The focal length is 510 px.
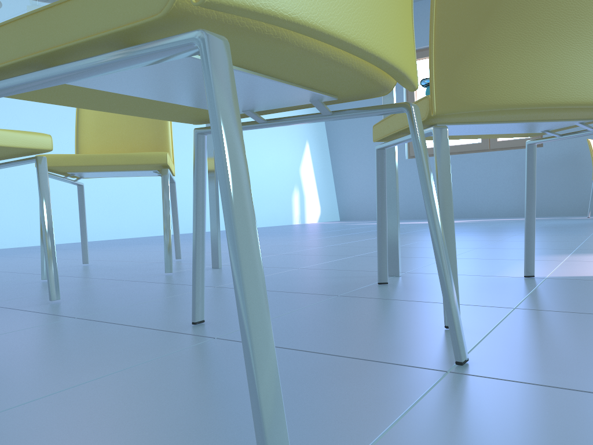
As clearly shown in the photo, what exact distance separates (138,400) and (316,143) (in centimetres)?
599

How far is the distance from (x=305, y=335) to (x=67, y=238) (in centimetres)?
329

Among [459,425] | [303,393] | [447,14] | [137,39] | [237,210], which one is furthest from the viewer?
[447,14]

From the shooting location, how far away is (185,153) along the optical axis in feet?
14.8

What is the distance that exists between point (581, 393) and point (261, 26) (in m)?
0.46

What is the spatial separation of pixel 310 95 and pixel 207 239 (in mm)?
2964

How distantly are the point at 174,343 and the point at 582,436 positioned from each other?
534mm

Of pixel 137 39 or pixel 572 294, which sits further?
pixel 572 294

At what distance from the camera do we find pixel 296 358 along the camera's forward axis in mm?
656

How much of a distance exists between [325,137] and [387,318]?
5.88 metres

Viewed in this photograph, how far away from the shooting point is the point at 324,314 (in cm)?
92

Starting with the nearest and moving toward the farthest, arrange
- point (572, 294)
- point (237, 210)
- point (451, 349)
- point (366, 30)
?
point (237, 210)
point (366, 30)
point (451, 349)
point (572, 294)

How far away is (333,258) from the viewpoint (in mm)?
1900

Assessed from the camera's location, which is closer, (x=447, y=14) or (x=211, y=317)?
(x=447, y=14)

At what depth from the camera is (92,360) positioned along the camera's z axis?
684mm

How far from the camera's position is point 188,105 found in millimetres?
672

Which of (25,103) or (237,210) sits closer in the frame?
(237,210)

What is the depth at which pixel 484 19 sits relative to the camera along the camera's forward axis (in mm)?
797

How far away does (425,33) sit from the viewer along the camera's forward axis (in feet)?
19.3

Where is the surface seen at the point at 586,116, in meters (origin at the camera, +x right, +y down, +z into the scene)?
(0.50, -0.18, 0.89)

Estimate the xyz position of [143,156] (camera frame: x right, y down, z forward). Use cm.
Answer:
(-47, -20, 157)

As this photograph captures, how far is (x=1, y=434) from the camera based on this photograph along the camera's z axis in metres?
0.46

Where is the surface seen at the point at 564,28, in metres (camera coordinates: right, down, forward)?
(0.42, -0.30, 0.80)
